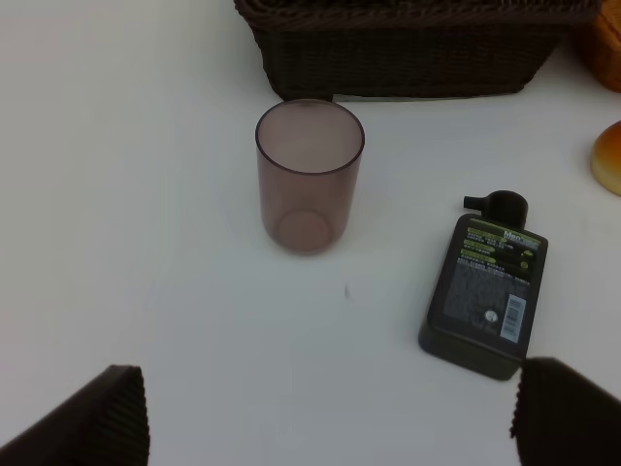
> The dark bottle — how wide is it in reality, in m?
0.064 m
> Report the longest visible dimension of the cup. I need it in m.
0.111 m
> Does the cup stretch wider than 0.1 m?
no
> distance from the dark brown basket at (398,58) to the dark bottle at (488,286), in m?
0.209 m
